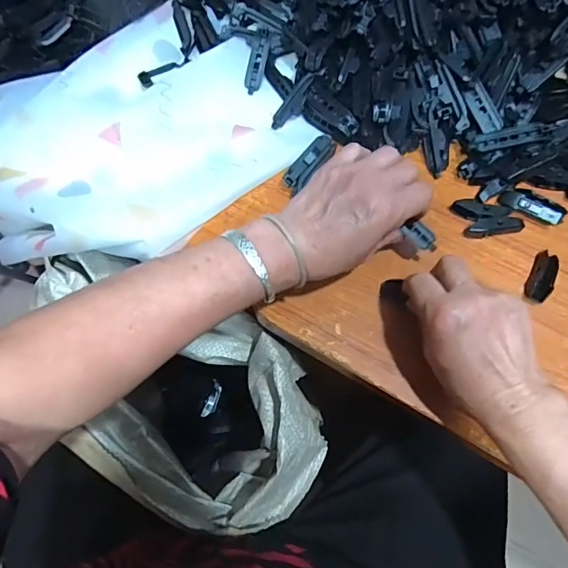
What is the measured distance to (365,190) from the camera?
330 mm

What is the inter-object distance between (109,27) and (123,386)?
0.418 meters

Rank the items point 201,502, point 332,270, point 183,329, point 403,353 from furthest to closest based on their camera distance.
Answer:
point 201,502 → point 403,353 → point 332,270 → point 183,329

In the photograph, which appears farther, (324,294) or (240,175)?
(240,175)

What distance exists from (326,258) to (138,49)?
0.345m

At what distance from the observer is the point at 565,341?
383 mm

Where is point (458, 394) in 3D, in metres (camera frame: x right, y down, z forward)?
(0.122, 0.077, 0.310)

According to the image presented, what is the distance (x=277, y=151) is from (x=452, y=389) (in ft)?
0.931

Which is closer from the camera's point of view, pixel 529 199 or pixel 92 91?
pixel 529 199

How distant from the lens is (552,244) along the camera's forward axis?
0.416 meters

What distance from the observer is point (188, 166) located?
45.4 cm

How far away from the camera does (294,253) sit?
12.82 inches

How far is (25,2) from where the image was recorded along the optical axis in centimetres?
50.3

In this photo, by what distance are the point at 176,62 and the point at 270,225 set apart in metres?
0.288

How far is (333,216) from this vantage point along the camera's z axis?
13.00 inches

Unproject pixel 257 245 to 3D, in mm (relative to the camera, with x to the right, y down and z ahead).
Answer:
(-19, -27, 319)

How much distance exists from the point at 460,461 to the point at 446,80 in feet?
1.238

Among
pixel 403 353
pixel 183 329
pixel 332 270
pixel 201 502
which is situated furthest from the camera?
pixel 201 502

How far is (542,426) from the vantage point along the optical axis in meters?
0.283

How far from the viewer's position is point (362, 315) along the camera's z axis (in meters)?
0.397

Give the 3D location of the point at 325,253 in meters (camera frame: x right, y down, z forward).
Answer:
(0.031, -0.022, 0.330)

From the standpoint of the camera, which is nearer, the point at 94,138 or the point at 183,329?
the point at 183,329

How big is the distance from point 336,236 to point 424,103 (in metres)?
0.201
